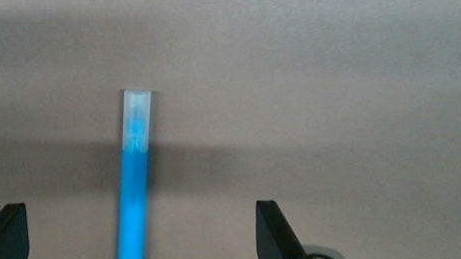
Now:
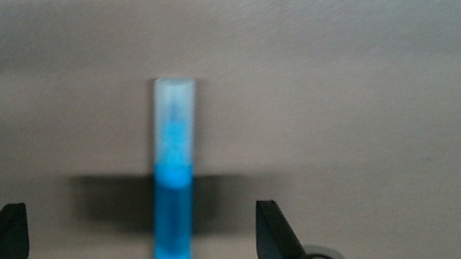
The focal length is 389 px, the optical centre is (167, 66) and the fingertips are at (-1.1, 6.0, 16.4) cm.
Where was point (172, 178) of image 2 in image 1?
[134, 159]
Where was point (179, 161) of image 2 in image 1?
[139, 147]
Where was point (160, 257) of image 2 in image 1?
[124, 212]
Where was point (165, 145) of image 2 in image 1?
[129, 136]
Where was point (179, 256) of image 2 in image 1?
[139, 213]
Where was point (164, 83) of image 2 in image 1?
[130, 93]
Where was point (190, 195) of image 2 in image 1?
[147, 171]
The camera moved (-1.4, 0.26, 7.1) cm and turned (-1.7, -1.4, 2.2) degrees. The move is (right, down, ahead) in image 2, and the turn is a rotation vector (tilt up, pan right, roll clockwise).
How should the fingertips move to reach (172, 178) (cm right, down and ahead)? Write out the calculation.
In image 1: (134, 159)
Lens distortion: small
Without the rotation = (134, 159) rotated by (1.7, 1.4, -2.2) degrees = (147, 148)
Shift in y = 148 - 178 = -30 px
Pixels from centre = 148 - 66 = 82 px
Depth = (focal length * move down - pixels from centre * move ahead) / shift = (389 * 0.26 - 82 * 7.1) / (-30) = (101.14 - 582.2) / (-30) = -481.06 / (-30) = 16.0 cm
Right of the camera = (x - centre x) * depth / focal length = (172 - 167) * 16.0 / 389 = 0.2 cm
Down from the camera = (y - centre y) * depth / focal length = (178 - 66) * 16.0 / 389 = 4.6 cm
Offset = (right, down, depth) - fingertips = (0.2, 4.6, 16.0) - (-1.1, 6.0, 16.4) = (1.3, -1.4, -0.4) cm
Between the fingers? maybe
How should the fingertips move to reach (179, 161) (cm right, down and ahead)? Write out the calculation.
In image 1: (139, 147)
Lens distortion: small
Without the rotation = (139, 147) rotated by (1.7, 1.4, -2.2) degrees = (152, 136)
Shift in x = 152 - 179 = -27 px
Pixels from centre = 152 - 167 = -15 px
Depth = (focal length * move right - pixels from centre * move ahead) / shift = (389 * (-1.4) - (-15) * 7.1) / (-27) = (-544.6 - (-106.5)) / (-27) = -438.1 / (-27) = 16.2 cm
Right of the camera = (x - centre x) * depth / focal length = (179 - 167) * 16.2 / 389 = 0.5 cm
Down from the camera = (y - centre y) * depth / focal length = (161 - 66) * 16.2 / 389 = 4.0 cm
Offset = (right, down, depth) - fingertips = (0.5, 4.0, 16.2) - (-1.1, 6.0, 16.4) = (1.6, -2.0, -0.2) cm
Between the fingers? no
